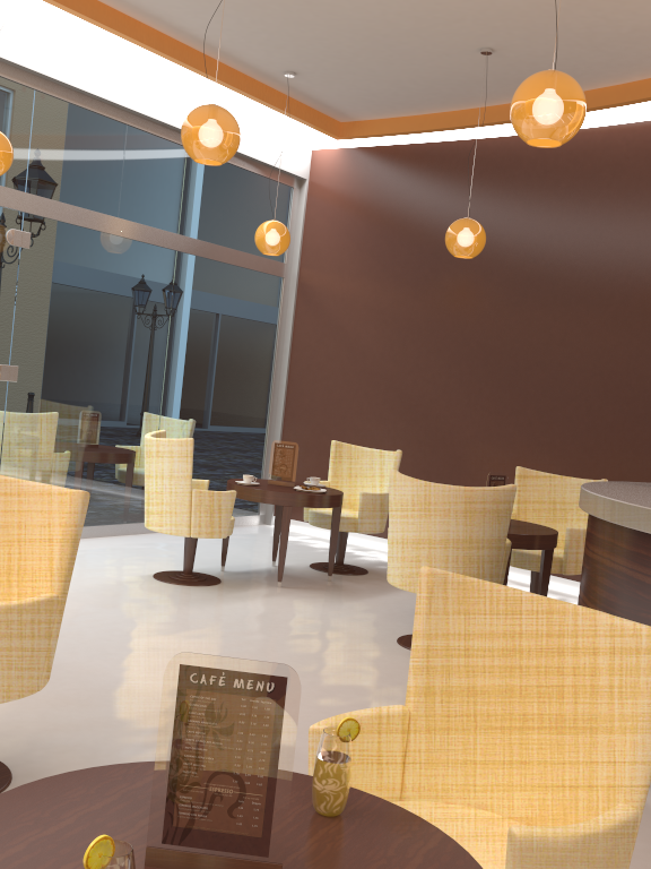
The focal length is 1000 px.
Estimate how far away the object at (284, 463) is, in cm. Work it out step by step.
Endpoints: (286, 441), (282, 482)
Physical span ≈ 30.7 cm
Span in pixels = √((286 − 282)² + (482 − 441)²) = 41 px
Distance from the camera = focal length × physical span ÷ span in pixels = 1000 × 30.7 ÷ 41 = 748.8 cm
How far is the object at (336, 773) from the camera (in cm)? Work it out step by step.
Endpoints: (346, 717), (328, 816)
Physical span ≈ 18.0 cm
Span in pixels = √((346 − 328)² + (816 − 717)²) = 101 px
Distance from the camera = focal length × physical span ÷ span in pixels = 1000 × 18.0 ÷ 101 = 178.2 cm
